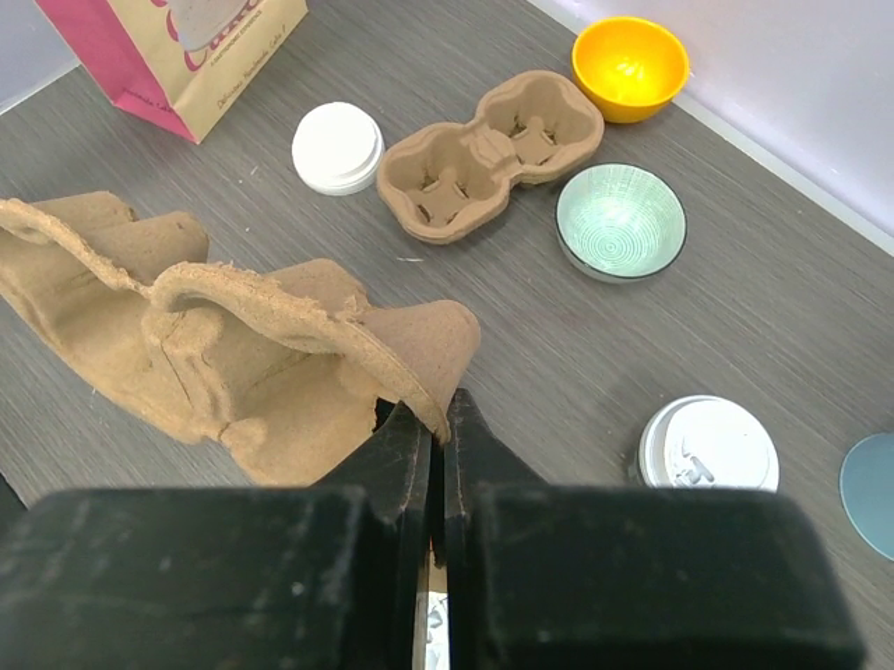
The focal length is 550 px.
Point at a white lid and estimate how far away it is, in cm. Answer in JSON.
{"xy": [337, 145], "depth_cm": 52.2}
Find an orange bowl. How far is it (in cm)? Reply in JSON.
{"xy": [629, 62], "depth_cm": 55.7}
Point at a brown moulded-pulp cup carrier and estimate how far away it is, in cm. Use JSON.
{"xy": [449, 177], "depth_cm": 52.2}
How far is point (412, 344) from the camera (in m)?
0.113
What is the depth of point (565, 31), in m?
0.610
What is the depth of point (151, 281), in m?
0.155
